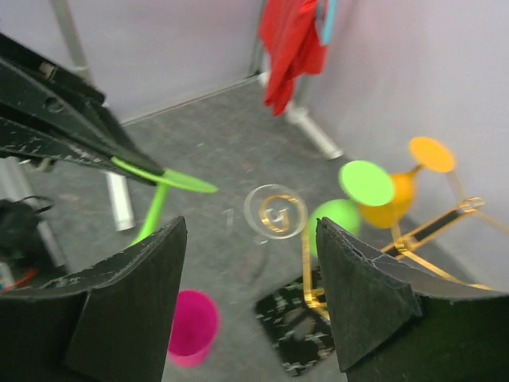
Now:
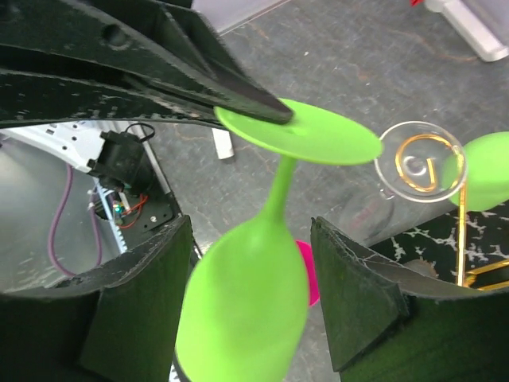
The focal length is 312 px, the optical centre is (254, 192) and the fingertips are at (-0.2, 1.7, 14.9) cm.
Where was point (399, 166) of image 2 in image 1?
[263, 215]
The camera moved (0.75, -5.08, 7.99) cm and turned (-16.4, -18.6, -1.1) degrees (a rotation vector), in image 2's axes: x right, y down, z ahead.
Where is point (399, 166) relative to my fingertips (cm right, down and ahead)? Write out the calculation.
In image 1: (263, 215)
Lens distortion: small
Without the rotation = (263, 215) rotated by (16.4, 18.6, 1.1) degrees = (372, 124)
Parallax in y = 124 − 166 = -42 px
Pixels from centre = 124 − 192 = -68 px
Depth = (focal length × move down − pixels from centre × move ahead) ÷ parallax = (312 × (-5.08) − (-68) × 7.99) ÷ (-42) = (-1584.96 − (-543.32)) ÷ (-42) = -1041.64 ÷ (-42) = 24.8 cm
Right of the camera ≈ 11.7 cm
Down from the camera ≈ -2.0 cm
From the fingertips = (right, down, depth) − fingertips = (11.7, -2.0, 24.8) − (-0.2, 1.7, 14.9) = (11.9, -3.7, 9.9) cm
Between the fingers? no
